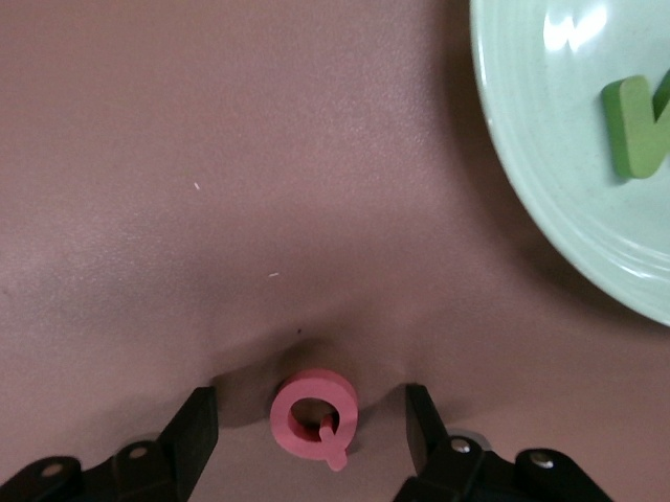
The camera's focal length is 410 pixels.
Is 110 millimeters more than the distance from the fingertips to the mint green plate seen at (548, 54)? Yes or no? no
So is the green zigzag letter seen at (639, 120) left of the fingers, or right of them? right
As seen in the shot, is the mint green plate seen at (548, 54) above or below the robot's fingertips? above
